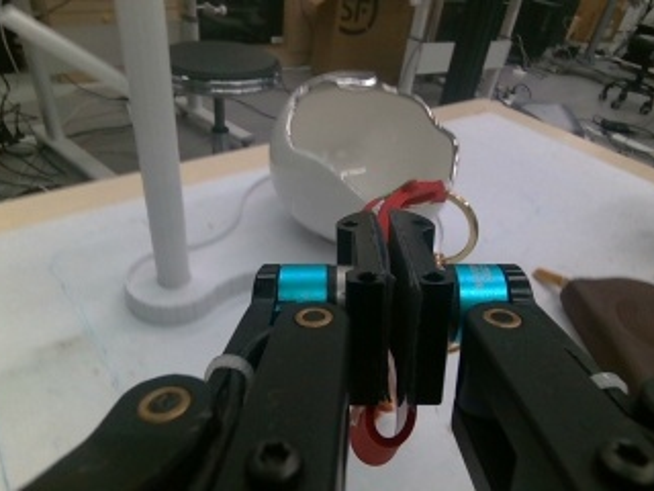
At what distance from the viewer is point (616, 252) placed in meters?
0.397

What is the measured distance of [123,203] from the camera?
14.57 inches

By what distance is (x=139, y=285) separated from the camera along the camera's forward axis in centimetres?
28.0

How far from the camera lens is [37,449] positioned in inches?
8.15

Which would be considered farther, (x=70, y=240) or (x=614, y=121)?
(x=614, y=121)

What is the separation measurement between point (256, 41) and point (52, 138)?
142.4cm

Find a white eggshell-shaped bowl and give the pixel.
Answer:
(358, 154)

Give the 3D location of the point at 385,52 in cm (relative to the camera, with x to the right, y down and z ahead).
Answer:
(34.5, -114.0, 260.1)

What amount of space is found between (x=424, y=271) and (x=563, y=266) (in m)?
0.338

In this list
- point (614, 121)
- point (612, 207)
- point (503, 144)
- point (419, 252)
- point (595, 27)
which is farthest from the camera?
point (595, 27)

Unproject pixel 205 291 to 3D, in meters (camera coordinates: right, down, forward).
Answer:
(-0.076, 0.029, 0.281)

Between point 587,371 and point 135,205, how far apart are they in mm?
367

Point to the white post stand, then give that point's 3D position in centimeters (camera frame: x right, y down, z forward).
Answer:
(154, 154), at (-8.9, -4.7, 23.1)

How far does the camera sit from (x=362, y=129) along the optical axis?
361mm

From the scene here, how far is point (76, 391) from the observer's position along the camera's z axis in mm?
232

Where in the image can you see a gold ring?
(464, 217)

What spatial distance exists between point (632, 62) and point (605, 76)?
0.654 feet

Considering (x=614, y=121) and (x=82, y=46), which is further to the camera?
(x=614, y=121)

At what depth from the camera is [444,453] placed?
226 mm

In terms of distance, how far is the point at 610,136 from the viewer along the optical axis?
253.9cm
